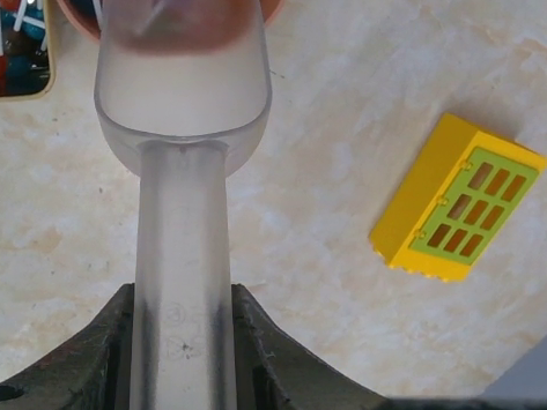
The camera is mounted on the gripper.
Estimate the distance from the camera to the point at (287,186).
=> around 32.0 centimeters
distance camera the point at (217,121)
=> around 15.0 centimeters
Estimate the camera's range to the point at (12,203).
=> around 26.7 centimeters
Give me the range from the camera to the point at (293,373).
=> around 8.2 centimeters
